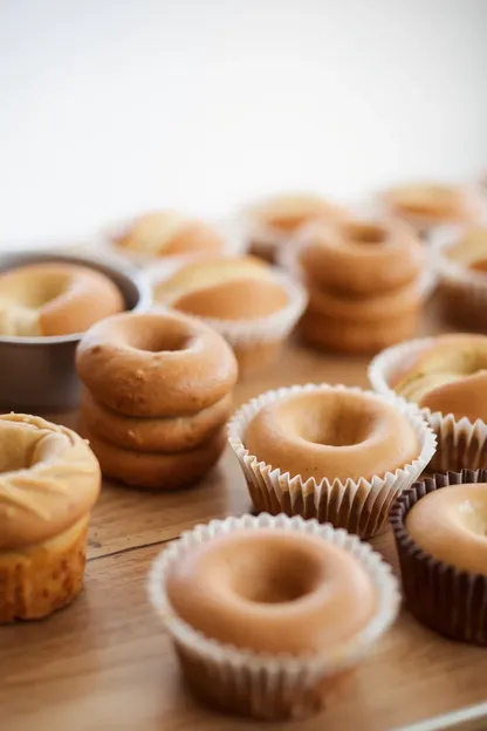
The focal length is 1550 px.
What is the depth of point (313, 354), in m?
0.687
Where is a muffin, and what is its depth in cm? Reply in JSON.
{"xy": [271, 612], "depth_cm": 44.2}
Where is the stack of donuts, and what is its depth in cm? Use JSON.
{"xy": [156, 396], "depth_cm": 53.8}
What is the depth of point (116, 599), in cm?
50.5
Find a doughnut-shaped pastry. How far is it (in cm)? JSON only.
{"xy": [272, 592], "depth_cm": 46.6}
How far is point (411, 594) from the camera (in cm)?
50.2
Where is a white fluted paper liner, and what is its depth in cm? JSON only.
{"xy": [262, 669], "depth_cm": 43.5}
